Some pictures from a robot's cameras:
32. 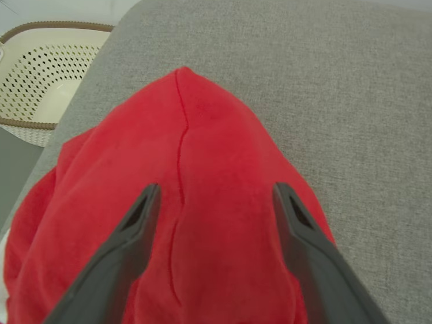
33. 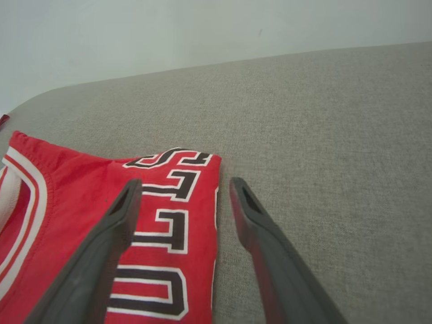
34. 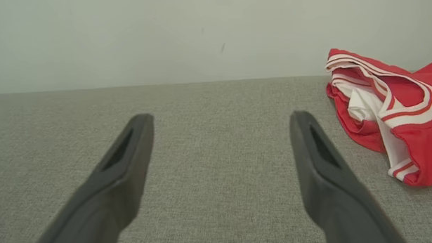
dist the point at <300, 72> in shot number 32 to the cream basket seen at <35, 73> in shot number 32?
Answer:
0.552 m.
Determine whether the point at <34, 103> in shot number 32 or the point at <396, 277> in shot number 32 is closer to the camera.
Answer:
The point at <396, 277> in shot number 32.
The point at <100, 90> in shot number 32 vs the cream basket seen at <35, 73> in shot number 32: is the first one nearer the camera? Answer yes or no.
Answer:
Yes.
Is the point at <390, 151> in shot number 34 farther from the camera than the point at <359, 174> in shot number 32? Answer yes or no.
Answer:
Yes.
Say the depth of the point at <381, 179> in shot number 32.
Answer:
0.164 m.
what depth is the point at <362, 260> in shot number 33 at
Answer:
0.121 m.
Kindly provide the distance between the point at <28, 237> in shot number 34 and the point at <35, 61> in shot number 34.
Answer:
0.488 m.
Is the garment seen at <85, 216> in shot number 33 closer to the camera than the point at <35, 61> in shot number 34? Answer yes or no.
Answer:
Yes.
